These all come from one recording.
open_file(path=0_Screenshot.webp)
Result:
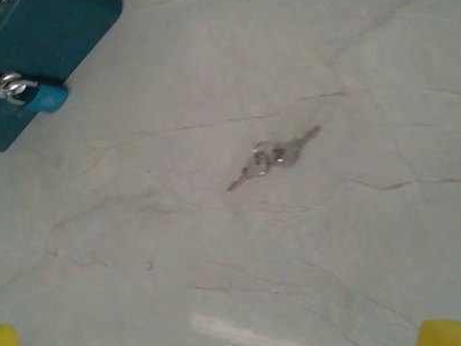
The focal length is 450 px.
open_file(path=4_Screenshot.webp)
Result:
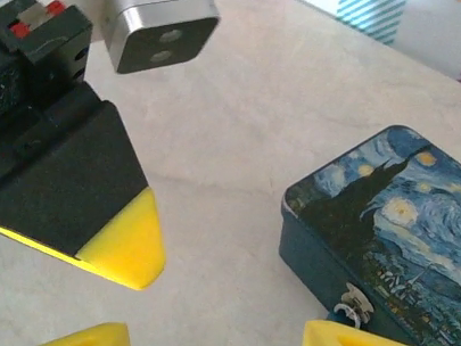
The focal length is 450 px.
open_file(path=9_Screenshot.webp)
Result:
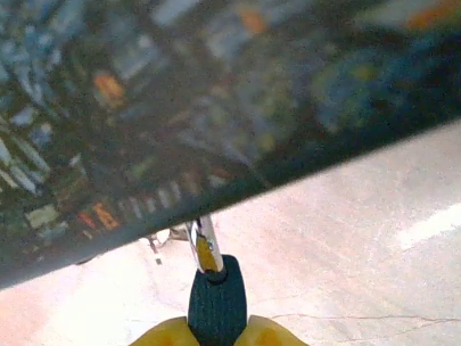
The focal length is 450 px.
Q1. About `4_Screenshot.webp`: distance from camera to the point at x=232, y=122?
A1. Roughly 47.3 centimetres.

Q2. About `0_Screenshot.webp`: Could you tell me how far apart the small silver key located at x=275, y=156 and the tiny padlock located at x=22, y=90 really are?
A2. Roughly 17.4 centimetres.

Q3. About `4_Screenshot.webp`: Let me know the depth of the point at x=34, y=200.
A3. 14.3 centimetres or so.

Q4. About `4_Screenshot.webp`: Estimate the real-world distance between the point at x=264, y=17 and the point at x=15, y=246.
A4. roughly 41.8 centimetres

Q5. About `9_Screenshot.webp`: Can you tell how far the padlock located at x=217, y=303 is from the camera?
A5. Roughly 8.3 centimetres from the viewpoint.

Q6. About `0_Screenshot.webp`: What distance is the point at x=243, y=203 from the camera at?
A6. It's roughly 26.0 centimetres from the lens.

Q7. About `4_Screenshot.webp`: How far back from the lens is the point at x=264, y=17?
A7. About 59.8 centimetres.

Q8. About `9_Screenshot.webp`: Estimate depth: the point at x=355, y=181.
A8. Estimated at 12.3 centimetres.

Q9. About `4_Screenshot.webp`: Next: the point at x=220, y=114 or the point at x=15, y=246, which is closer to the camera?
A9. The point at x=15, y=246 is in front.

